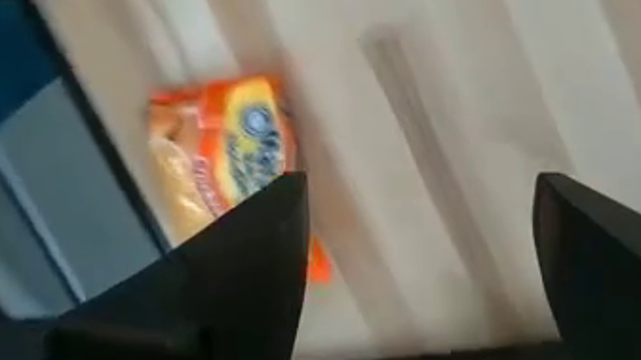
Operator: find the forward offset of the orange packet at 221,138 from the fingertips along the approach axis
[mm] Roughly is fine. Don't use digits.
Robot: Two hundred fifty-three millimetres
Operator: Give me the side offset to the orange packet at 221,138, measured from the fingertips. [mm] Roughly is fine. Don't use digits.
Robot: One hundred two millimetres to the left
